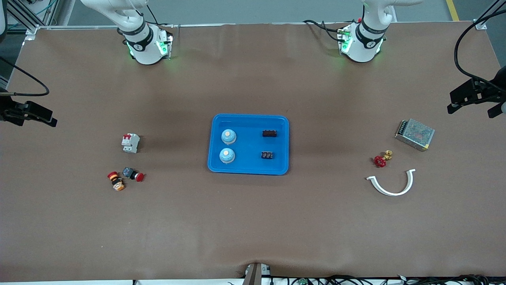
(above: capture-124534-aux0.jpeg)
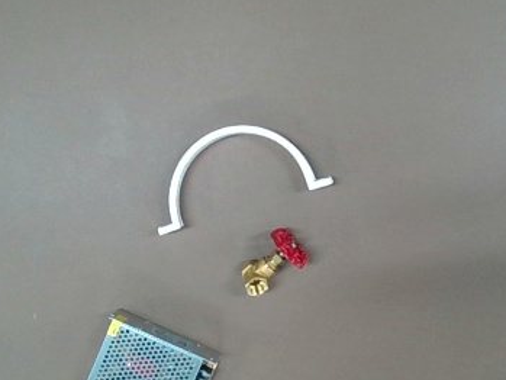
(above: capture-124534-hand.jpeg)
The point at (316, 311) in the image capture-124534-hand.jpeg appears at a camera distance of 638 mm.
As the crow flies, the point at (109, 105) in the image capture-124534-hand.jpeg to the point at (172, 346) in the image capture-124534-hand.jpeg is 277 mm.
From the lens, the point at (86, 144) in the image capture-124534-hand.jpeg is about 653 mm away.
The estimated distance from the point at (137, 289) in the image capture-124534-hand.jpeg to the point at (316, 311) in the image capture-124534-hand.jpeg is 209 mm.
